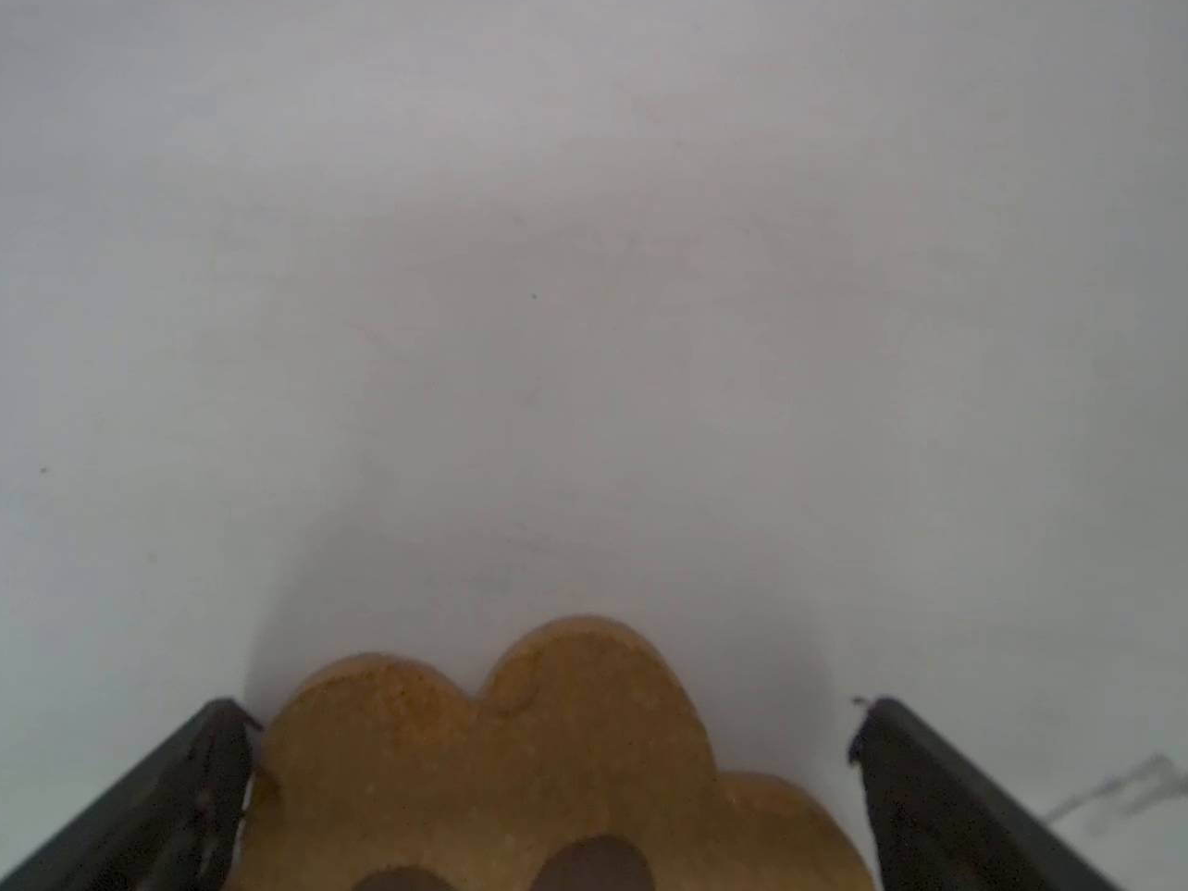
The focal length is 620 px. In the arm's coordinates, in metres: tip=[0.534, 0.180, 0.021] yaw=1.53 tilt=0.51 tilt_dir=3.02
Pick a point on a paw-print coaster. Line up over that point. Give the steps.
Paw-print coaster: at (550, 817)
Where the gripper would land: (541, 735)
Error right in the image ≈ 0.001 m
Error up in the image ≈ -0.011 m
Image right, in the arm's axes = (cos(yaw), sin(yaw)) = (cos(1.53), sin(1.53)) = (0.041, 0.999)
Image up, in the arm's axes = (-sin(yaw), cos(yaw)) = (-0.999, 0.041)
Move = error right · image right + error up · image up = 0.001 · (0.041, 0.999) + (-0.011) · (-0.999, 0.041) = (0.011, 0.001) m
Goal = tip + move = (0.534, 0.180) + (0.011, 0.001) = (0.545, 0.181) m
Length of the move = √(0.011² + 0.001²) = 0.011 m
Lined up to begin with (within 0.02 m)? 0.011 < 0.02, so yes
